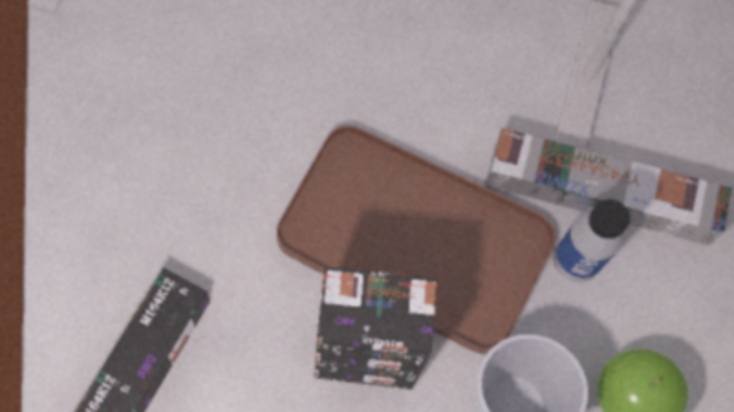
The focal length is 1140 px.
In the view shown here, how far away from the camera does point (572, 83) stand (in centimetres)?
111.2

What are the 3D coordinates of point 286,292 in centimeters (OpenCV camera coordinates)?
(-7.3, 7.8, 103.9)

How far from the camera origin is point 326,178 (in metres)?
1.075

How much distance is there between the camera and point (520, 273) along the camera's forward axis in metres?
1.055

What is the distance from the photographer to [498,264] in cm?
105.6

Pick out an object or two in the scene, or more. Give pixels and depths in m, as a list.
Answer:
- cup (529, 390): 1.018 m
- box (374, 326): 0.873 m

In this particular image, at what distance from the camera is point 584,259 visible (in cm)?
99.8

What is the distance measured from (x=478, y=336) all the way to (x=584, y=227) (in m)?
0.139

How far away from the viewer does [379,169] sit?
1.081 m

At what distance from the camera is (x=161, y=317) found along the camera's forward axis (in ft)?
3.227

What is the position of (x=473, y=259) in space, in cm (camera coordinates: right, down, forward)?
(9.4, 4.8, 105.7)

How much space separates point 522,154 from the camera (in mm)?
1055
